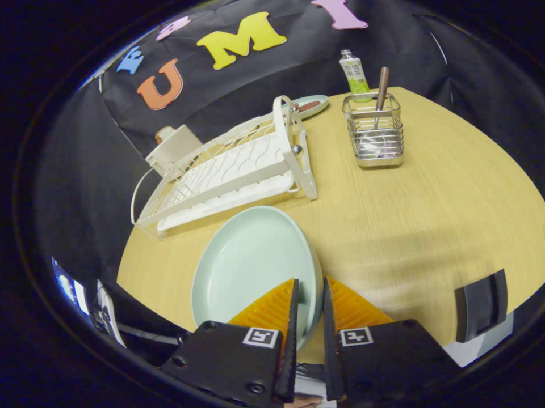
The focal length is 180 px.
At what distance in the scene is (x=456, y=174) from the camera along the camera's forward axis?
14.8 cm

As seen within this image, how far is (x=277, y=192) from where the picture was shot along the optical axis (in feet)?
0.82

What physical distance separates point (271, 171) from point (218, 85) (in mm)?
768

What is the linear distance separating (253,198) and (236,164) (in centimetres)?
20.5

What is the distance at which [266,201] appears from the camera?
0.959 ft

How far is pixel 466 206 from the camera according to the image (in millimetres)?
118

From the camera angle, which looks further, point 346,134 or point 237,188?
point 346,134

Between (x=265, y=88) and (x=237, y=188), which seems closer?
(x=237, y=188)

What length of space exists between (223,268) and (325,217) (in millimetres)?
156

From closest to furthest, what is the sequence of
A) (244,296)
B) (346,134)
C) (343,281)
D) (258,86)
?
(343,281), (244,296), (346,134), (258,86)

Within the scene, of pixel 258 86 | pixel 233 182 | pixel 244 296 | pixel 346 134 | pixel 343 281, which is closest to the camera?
pixel 343 281

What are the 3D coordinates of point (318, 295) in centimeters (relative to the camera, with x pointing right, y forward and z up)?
(2.8, 10.8, -7.3)

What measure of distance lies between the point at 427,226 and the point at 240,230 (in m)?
0.23

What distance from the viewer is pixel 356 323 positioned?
0.07 m

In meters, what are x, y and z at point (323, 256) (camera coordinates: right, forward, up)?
(0.052, 0.181, -0.065)

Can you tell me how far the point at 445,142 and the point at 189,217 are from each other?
1.646ft

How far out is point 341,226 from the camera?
0.642 ft

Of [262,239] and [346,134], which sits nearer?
[262,239]

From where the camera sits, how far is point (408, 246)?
0.14 metres

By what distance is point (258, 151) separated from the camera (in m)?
0.43

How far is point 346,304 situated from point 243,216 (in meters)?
0.17

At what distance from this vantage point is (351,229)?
0.19m

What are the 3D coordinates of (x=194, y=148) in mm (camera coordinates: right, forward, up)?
(-333, 675, 257)
